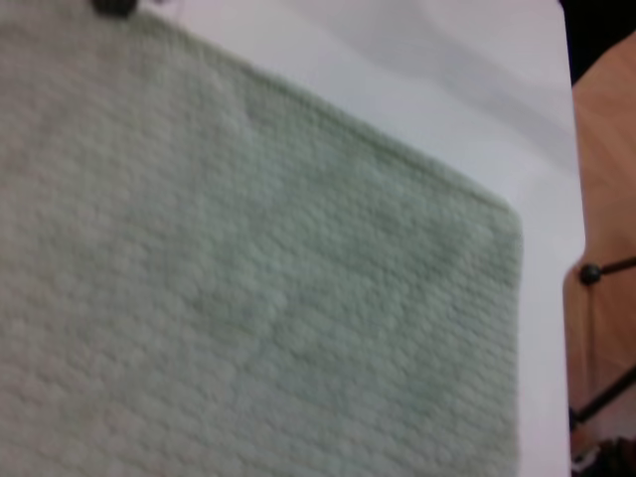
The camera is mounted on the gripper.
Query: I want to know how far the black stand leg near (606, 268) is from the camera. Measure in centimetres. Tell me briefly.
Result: That's 158.1 cm.
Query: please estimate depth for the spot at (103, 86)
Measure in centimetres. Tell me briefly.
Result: I'd estimate 30.9 cm.
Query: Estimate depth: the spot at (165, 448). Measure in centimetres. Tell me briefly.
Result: About 23.2 cm from the camera.
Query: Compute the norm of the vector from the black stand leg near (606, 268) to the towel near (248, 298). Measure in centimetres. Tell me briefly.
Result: Best guess: 152.4 cm.
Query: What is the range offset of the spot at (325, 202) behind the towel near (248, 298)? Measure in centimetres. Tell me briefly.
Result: I'd say 5.2 cm.
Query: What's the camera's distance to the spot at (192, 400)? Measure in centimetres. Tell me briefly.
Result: The depth is 24.5 cm.
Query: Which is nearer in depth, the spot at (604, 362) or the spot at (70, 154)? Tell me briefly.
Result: It's the spot at (70, 154).
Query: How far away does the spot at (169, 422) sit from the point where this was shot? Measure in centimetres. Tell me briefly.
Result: The camera is 23.7 cm from the spot at (169, 422).
